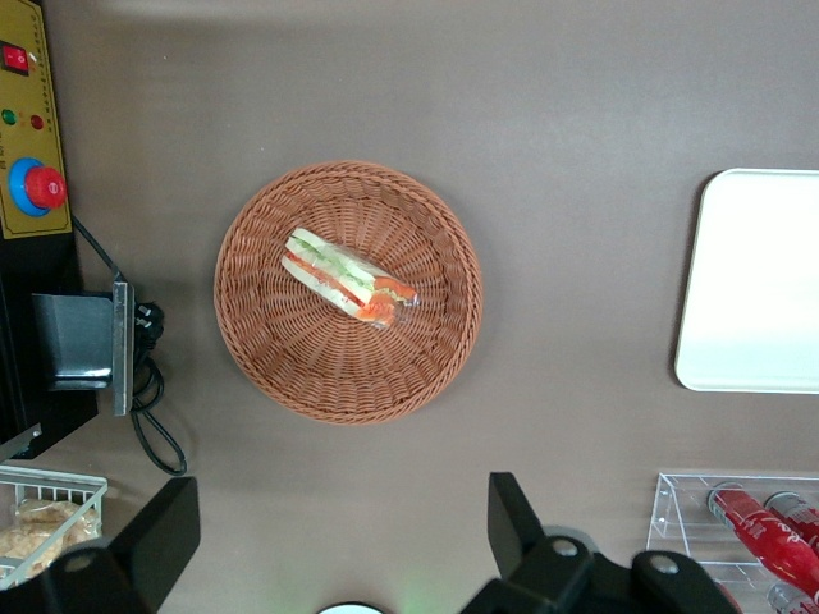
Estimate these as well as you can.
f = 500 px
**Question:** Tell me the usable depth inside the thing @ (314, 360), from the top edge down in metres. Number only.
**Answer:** 0.045

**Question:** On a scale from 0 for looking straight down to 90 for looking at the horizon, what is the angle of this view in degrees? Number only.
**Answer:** 13

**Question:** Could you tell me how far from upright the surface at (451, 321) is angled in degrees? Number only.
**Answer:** 39

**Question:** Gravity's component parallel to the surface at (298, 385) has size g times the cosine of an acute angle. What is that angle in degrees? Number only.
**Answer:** 35

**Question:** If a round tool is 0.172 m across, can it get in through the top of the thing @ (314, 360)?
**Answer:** Yes

